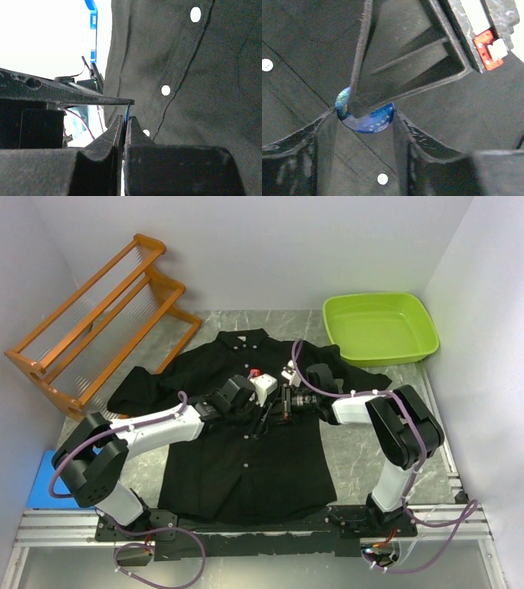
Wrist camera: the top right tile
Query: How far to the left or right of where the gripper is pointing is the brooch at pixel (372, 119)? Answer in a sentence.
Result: The horizontal offset in the image from the tool tip to the brooch at pixel (372, 119) is 0.5 centimeters right.
